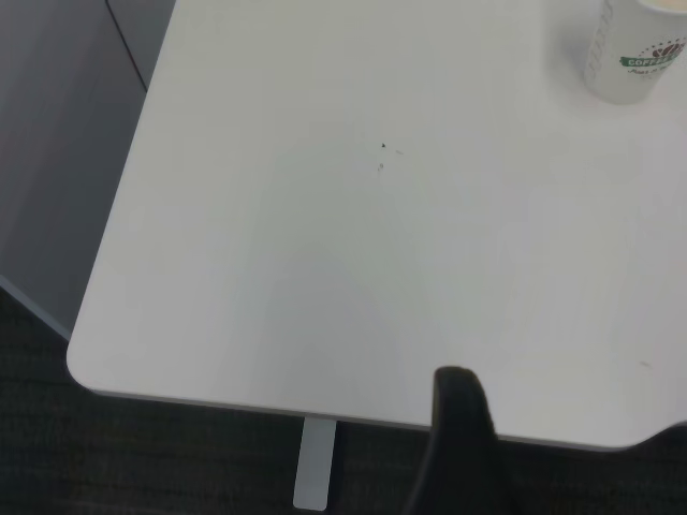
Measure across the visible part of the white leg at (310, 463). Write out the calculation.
True size ≈ 6.3 cm
Edge pixels: (298, 462), (330, 466)
Apparent size = √((330 − 298)² + (466 − 462)²) = 32 px
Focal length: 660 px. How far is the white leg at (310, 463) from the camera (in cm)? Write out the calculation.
Distance from the camera = focal length × true size / apparent size = 660 × 6.3 / 32 = 129.9 cm
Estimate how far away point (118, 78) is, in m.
1.055
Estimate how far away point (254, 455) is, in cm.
131.8
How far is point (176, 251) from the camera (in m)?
0.551
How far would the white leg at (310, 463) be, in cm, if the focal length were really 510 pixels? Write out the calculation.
Distance from the camera = focal length × true size / apparent size = 510 × 6.3 / 32 = 100.4 cm
